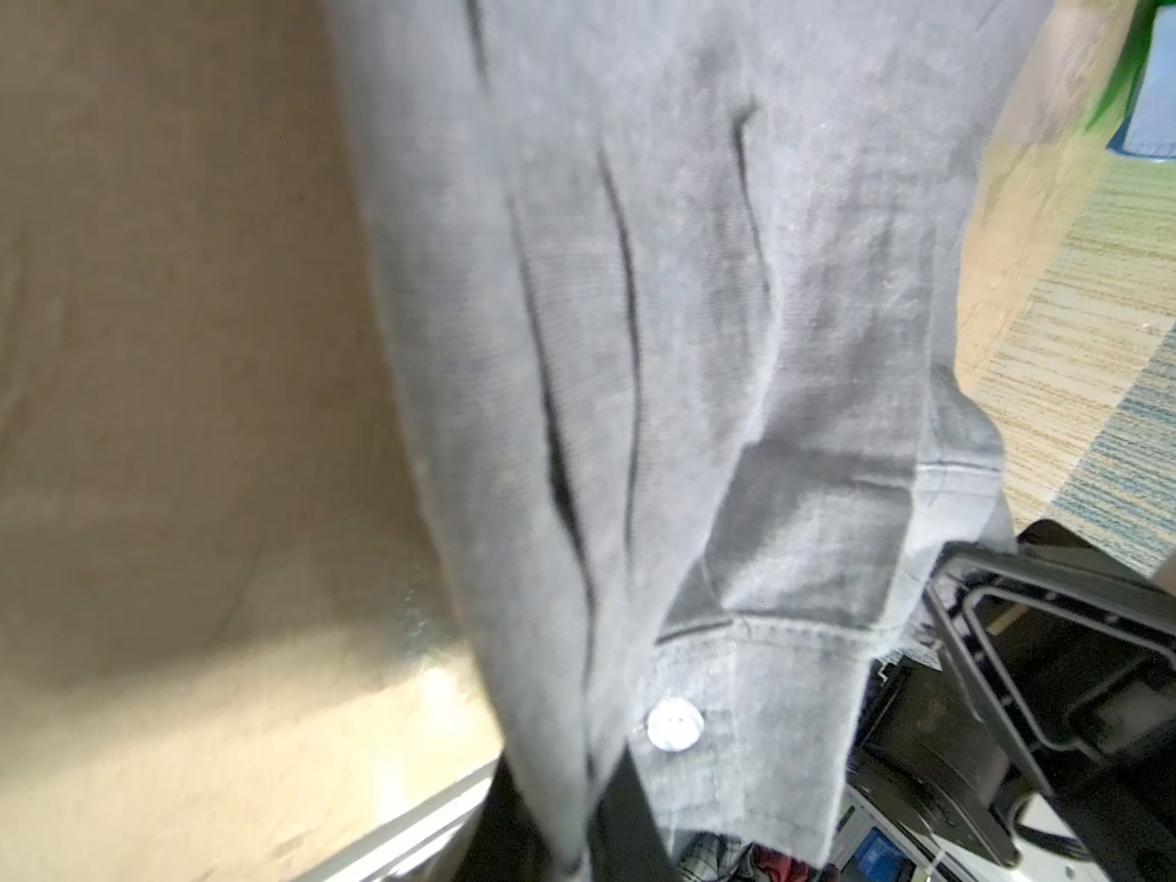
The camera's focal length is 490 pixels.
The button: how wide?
Edge to edge, the button spans 1.2 cm.
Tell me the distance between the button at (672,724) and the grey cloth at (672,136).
Straight-line distance, the button at (672,724) to the grey cloth at (672,136): 11.0 cm.
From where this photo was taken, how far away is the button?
The button lies at roughly 11.1 cm from the camera.
